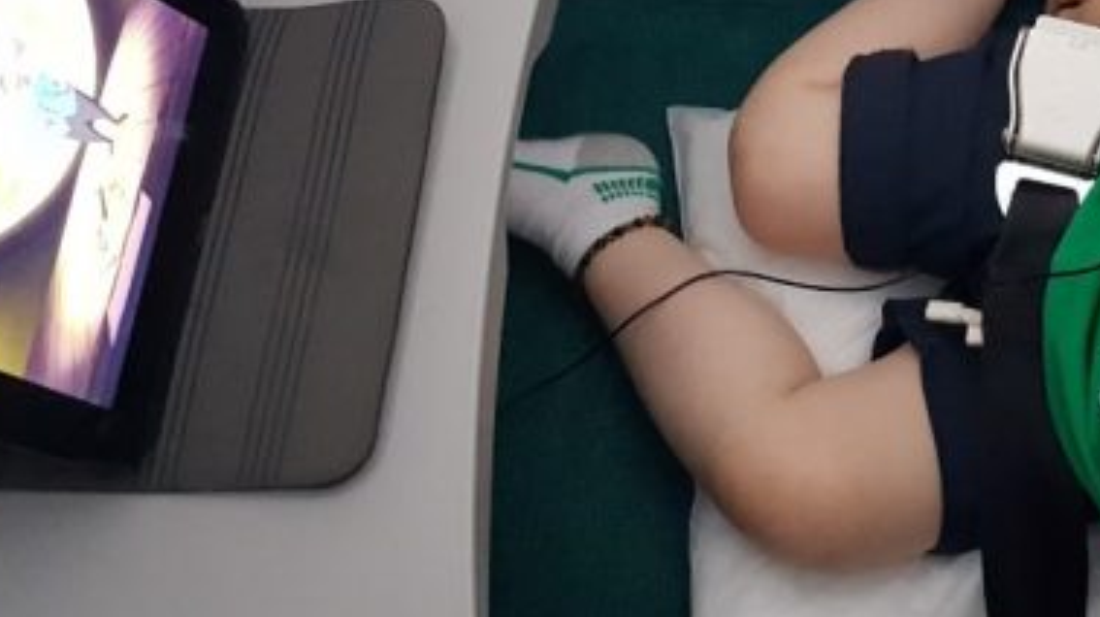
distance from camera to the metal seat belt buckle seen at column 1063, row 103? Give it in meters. around 0.903 m
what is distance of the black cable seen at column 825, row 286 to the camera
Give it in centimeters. around 92.1 cm
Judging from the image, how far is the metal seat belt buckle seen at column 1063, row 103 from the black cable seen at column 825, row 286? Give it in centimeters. around 10.2 cm
